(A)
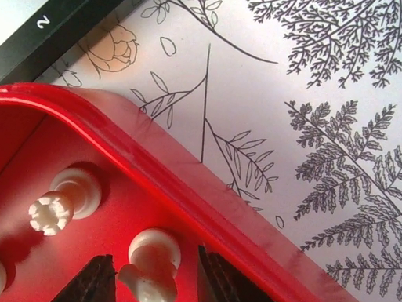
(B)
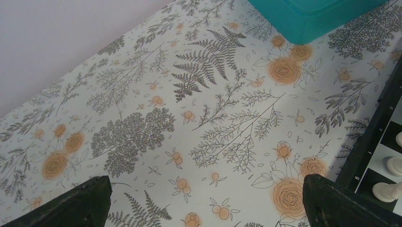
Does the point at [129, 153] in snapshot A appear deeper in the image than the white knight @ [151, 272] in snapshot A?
No.

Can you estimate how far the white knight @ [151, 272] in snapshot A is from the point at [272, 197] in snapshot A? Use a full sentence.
The vector from the point at [272, 197] in snapshot A to the white knight @ [151, 272] in snapshot A has a length of 49 mm.

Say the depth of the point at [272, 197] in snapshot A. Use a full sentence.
The estimated depth of the point at [272, 197] in snapshot A from the camera is 120 mm.

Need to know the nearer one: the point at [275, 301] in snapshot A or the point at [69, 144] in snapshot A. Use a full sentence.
Of the point at [275, 301] in snapshot A and the point at [69, 144] in snapshot A, the lower depth value goes to the point at [275, 301] in snapshot A.

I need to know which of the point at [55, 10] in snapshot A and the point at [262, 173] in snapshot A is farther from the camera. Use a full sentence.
In terms of distance to the camera, between the point at [55, 10] in snapshot A and the point at [262, 173] in snapshot A the larger belongs to the point at [262, 173] in snapshot A.

